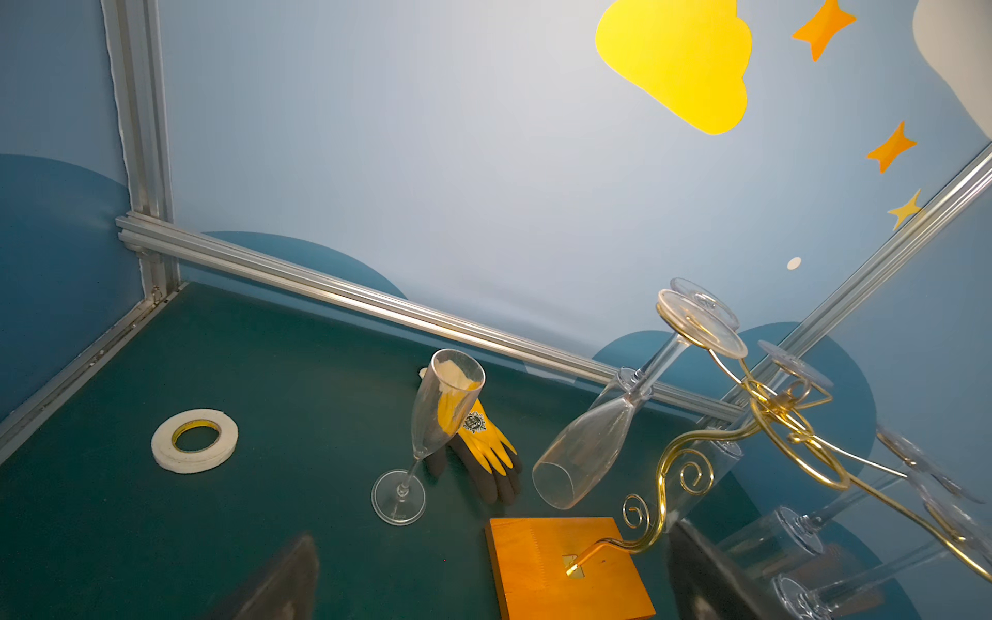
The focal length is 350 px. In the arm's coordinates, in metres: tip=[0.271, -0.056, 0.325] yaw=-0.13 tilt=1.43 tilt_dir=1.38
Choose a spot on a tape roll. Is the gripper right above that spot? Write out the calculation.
Tape roll: at (181, 461)
Where the gripper would land: below the picture
Offset right in the picture ≈ -0.199 m
Offset up in the picture ≈ 0.184 m
Picture right, in the arm's axes = (cos(yaw), sin(yaw)) = (cos(-0.13), sin(-0.13)) = (0.992, -0.130)
Picture up, in the arm's axes = (-sin(yaw), cos(yaw)) = (0.130, 0.992)
Move = offset right × picture right + offset up × picture up = -0.199 × (0.992, -0.130) + 0.184 × (0.130, 0.992) = (-0.173, 0.208) m
Goal = tip + move = (0.271, -0.056) + (-0.173, 0.208) = (0.098, 0.152) m
Distance to move = √((-0.173)² + 0.208²) = 0.271 m
Lined up (within 0.02 m)? 0.271 ≥ 0.02, so no
